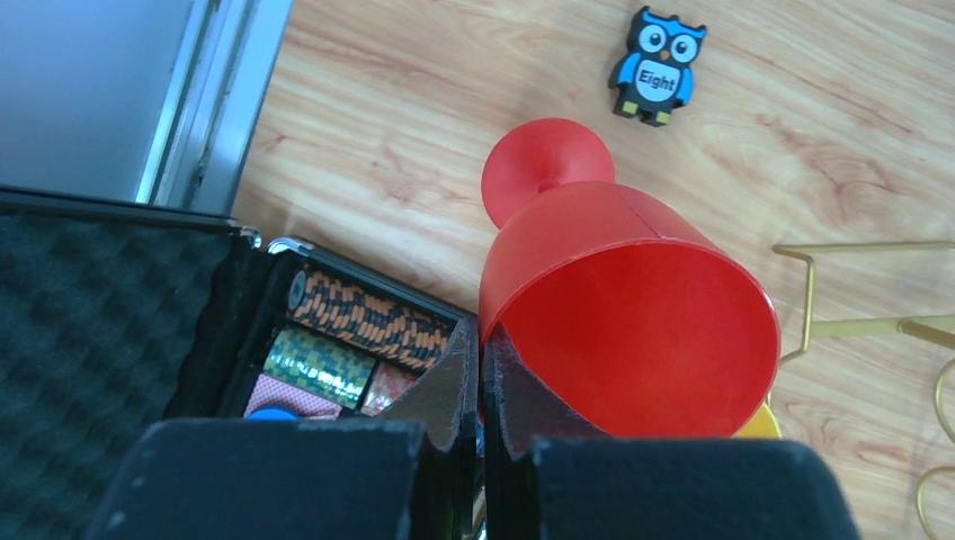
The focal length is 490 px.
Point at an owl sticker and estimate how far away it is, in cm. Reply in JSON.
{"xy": [651, 78], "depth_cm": 33.0}
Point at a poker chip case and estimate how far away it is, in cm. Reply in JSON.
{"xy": [173, 323], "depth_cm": 30.4}
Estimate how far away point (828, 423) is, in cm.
41.2
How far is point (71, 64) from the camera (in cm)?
33.1
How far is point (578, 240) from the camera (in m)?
0.121
